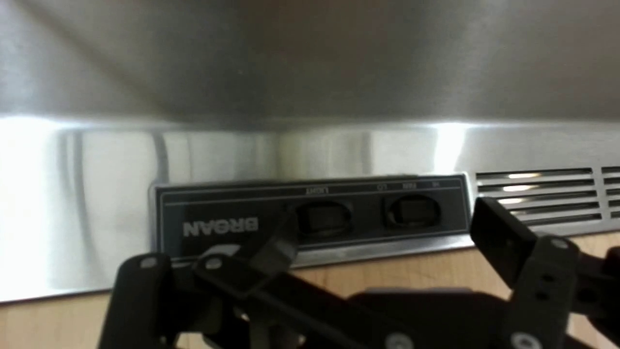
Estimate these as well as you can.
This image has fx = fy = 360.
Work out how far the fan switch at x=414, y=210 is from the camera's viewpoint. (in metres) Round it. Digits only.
0.16
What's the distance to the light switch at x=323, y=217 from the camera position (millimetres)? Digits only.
153
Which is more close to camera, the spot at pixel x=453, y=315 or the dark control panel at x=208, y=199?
spot at pixel x=453, y=315
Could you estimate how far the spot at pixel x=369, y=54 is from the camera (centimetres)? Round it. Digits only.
12
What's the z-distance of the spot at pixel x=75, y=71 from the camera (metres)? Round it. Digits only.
0.11
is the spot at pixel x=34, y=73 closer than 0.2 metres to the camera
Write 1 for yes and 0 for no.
1
